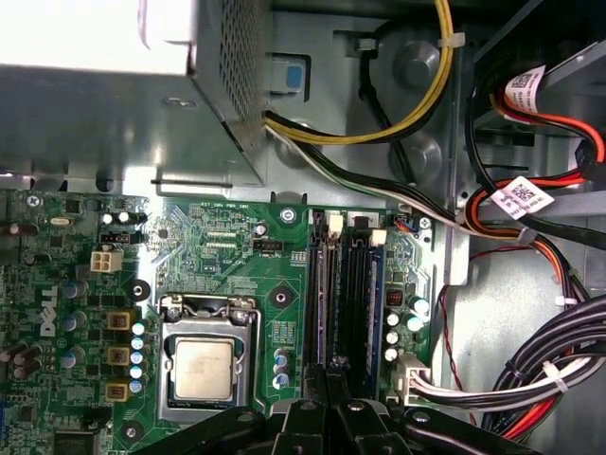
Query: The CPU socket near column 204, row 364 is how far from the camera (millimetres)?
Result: Depth: 192 mm.
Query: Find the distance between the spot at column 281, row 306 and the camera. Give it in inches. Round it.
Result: Roughly 8 in from the viewpoint.
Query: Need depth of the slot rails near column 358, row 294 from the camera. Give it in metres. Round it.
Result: 0.19 m.
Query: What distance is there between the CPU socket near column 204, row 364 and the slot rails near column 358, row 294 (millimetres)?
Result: I get 87 mm.
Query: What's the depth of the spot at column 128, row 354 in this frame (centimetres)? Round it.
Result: It's roughly 19 cm from the lens.
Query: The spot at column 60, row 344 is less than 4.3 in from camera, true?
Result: nope
